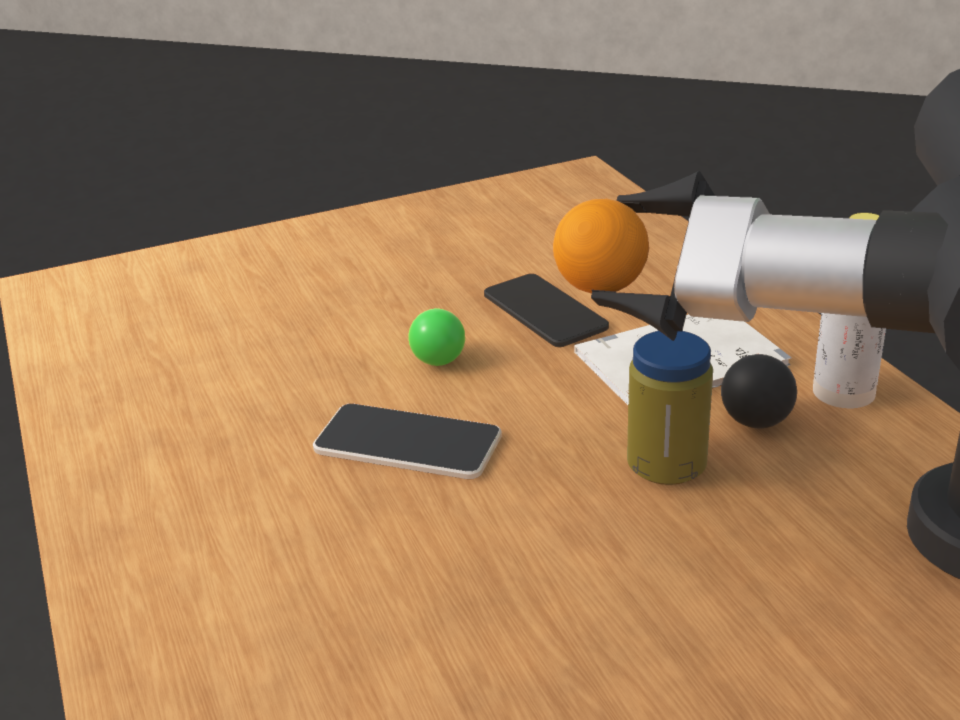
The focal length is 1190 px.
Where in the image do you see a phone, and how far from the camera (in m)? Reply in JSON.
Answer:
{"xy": [409, 440], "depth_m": 1.069}

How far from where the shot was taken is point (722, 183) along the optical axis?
3.240 meters

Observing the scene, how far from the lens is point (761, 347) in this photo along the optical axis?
46.32 inches

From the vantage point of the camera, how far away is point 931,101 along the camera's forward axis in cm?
79.3

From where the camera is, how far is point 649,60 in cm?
401.8

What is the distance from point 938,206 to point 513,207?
0.846 meters

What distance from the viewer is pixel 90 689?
0.840 m

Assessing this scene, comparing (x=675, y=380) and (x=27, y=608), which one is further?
(x=27, y=608)

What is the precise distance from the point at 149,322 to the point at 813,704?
0.814 metres

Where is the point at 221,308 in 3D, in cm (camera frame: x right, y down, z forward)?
(-28.6, -5.7, 131.6)

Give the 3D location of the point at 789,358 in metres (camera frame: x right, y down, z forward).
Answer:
(0.301, -0.001, 1.158)

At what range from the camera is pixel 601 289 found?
2.646 ft

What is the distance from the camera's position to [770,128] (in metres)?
3.574

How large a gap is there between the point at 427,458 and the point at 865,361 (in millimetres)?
402

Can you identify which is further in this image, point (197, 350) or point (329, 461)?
point (197, 350)

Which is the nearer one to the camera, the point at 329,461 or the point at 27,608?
the point at 329,461

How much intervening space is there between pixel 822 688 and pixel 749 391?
299 mm

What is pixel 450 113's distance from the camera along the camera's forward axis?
3.813m
